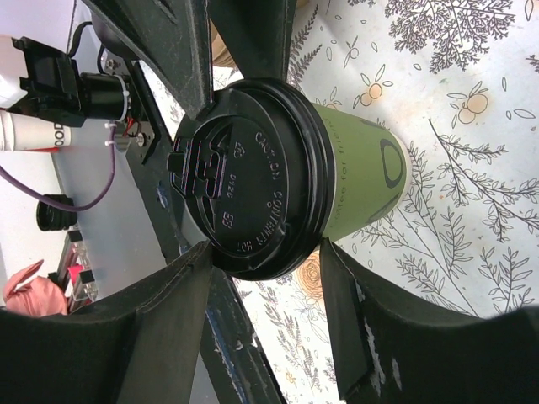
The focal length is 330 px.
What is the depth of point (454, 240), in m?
0.191
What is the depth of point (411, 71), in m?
0.197
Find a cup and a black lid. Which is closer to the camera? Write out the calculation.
Cup: at (23, 134), depth ≈ 69.5 cm
Black lid: at (251, 167), depth ≈ 13.3 cm
Depths: 13.3 < 69.5
Answer: black lid
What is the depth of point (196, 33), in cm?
12.3
